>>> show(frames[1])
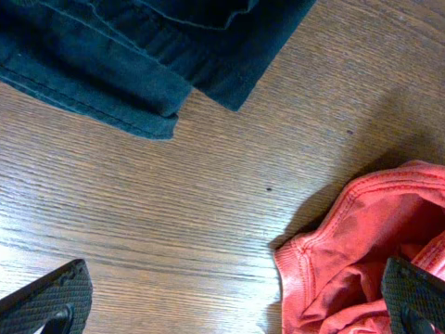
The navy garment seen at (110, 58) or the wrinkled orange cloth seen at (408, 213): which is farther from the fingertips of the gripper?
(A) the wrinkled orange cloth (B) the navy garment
A
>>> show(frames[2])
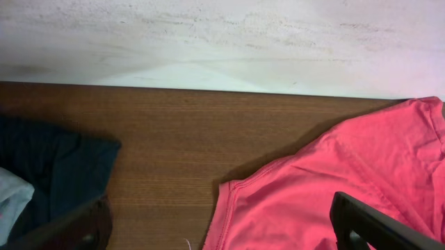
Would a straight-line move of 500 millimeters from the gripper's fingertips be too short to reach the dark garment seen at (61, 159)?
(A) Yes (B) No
B
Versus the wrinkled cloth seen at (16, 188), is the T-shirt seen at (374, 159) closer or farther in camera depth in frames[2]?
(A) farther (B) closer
A
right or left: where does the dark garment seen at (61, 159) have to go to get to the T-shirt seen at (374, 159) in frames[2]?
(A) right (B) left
A
